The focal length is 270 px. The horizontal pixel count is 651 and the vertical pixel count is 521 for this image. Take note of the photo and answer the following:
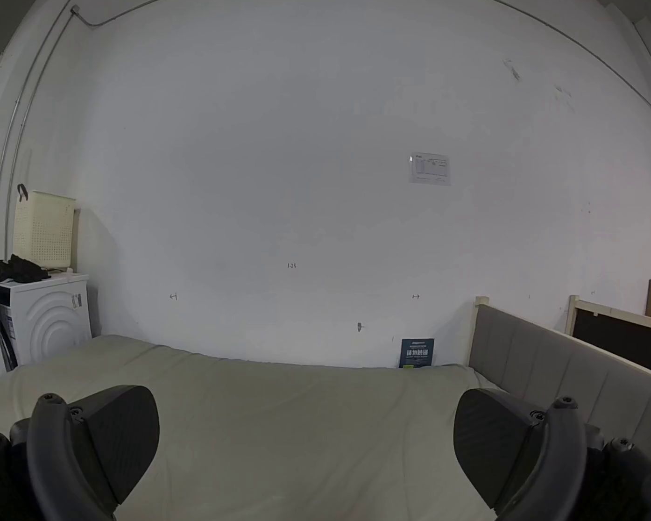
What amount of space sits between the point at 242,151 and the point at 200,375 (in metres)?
1.07

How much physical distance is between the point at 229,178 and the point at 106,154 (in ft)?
3.26

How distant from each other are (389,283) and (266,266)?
1.940ft

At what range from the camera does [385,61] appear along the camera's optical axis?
47.32 inches

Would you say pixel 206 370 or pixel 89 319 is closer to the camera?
pixel 206 370

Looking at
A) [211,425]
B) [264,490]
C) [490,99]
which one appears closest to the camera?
[264,490]

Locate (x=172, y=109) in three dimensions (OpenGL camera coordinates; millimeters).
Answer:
(-895, 912, -1237)

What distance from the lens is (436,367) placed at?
1.15 metres

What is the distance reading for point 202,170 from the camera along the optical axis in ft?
4.07

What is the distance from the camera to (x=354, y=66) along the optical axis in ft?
3.96

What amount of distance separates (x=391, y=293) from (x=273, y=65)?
4.537 ft

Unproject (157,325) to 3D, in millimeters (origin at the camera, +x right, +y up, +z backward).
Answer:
(-941, -368, -1262)

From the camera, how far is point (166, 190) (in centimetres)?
124.6

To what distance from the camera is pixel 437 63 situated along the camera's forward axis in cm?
119.5

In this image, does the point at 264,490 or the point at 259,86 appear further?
the point at 259,86

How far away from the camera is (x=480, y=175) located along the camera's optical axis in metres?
1.22

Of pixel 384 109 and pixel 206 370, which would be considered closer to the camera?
pixel 206 370

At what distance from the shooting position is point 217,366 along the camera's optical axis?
106.0cm

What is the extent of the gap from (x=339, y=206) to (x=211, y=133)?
0.80m

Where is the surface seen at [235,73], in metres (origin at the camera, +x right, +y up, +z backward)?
(-0.499, 1.084, -1.222)

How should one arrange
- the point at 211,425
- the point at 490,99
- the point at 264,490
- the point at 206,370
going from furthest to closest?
the point at 490,99, the point at 206,370, the point at 211,425, the point at 264,490

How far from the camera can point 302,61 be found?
1.21 metres

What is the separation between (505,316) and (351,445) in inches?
31.19
